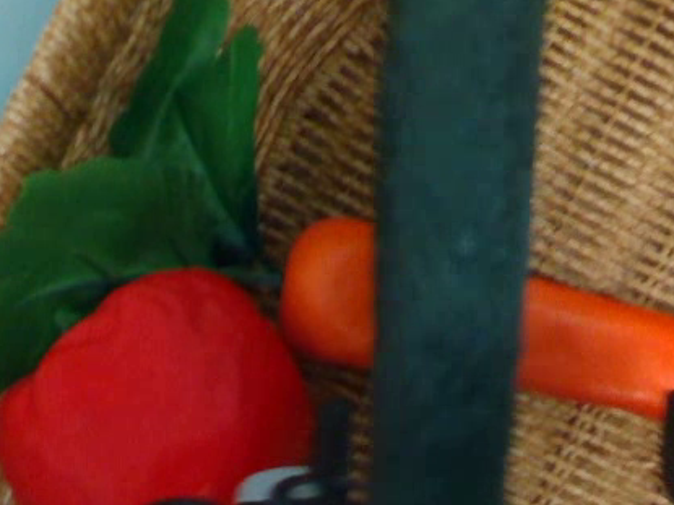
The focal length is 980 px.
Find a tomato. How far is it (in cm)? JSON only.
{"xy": [155, 406], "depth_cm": 22.8}
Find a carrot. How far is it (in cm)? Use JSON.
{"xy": [640, 351], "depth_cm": 25.4}
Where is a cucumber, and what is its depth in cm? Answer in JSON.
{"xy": [455, 263], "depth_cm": 20.7}
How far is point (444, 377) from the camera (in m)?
0.211
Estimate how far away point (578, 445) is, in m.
0.274
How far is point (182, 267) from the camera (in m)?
0.265
